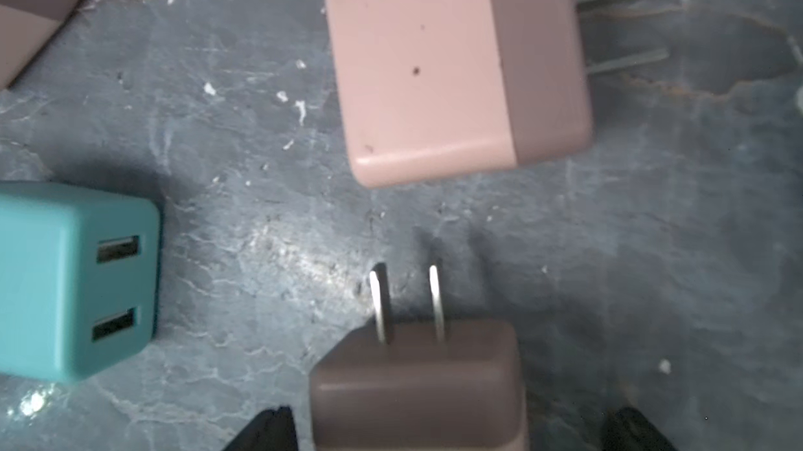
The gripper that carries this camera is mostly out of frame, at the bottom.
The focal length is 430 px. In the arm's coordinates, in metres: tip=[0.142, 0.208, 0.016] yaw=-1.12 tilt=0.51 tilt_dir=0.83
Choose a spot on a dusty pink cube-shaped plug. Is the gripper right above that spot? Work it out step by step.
Dusty pink cube-shaped plug: at (422, 441)
Going straight down, the gripper lands at: (451, 430)
Offset right in the image ≈ -0.002 m
Offset up in the image ≈ 0.005 m (as if seen from straight overhead; perspective puts the point's pixel below the landing spot)
Image right, in the arm's axes = (cos(yaw), sin(yaw)) = (cos(-1.12), sin(-1.12)) = (0.436, -0.900)
Image up, in the arm's axes = (-sin(yaw), cos(yaw)) = (0.900, 0.436)
Move = offset right · image right + offset up · image up = -0.002 · (0.436, -0.900) + 0.005 · (0.900, 0.436) = (0.004, 0.004) m
Goal = tip + move = (0.142, 0.208) + (0.004, 0.004) = (0.146, 0.212) m
Distance to move = √(0.004² + 0.004²) = 0.006 m
Lined up (within 0.02 m)? 0.006 < 0.02, so yes
